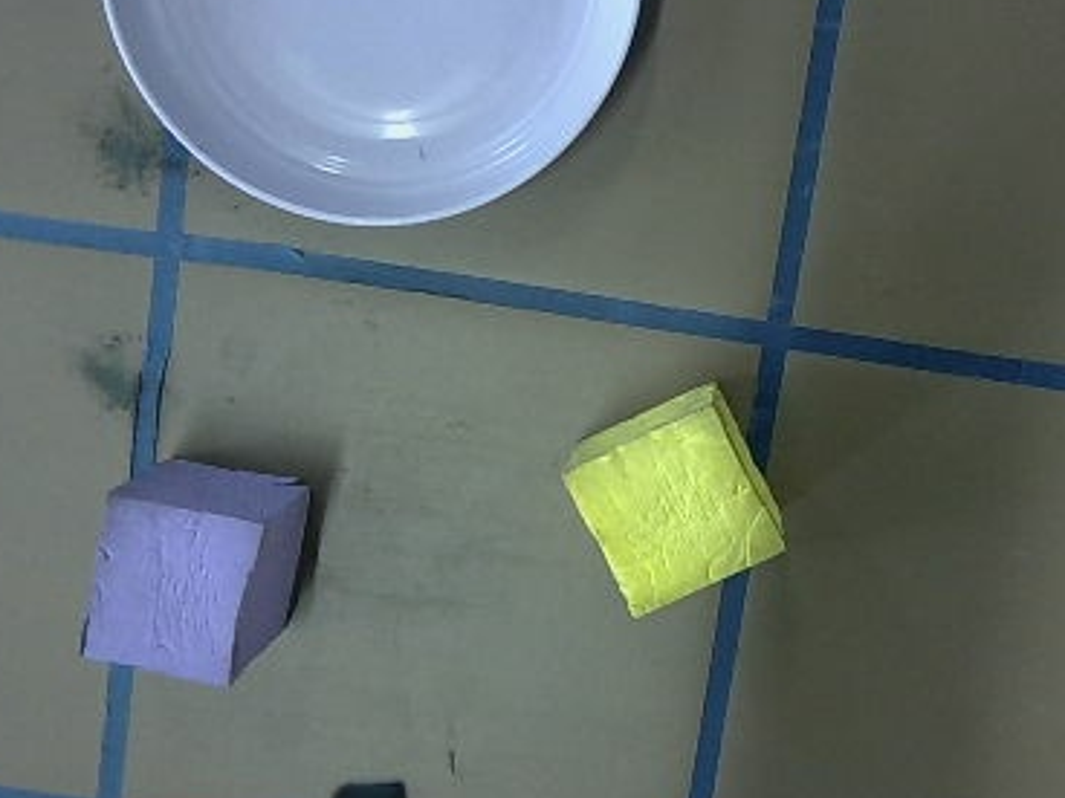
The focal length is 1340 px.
I need the width of the purple block. (in cm) Roughly is fine.
7 cm.
